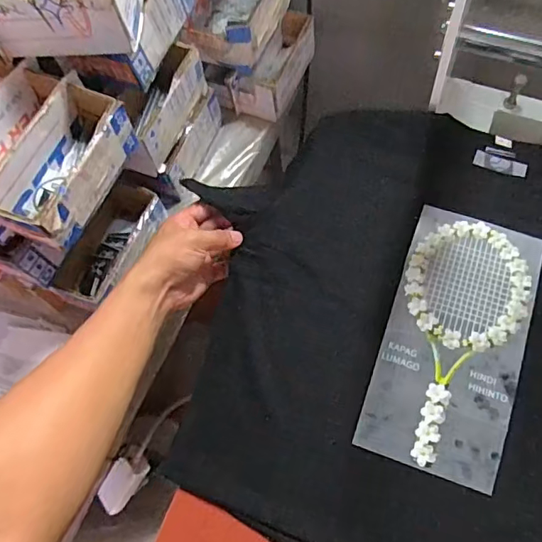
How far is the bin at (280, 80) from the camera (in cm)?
76.1
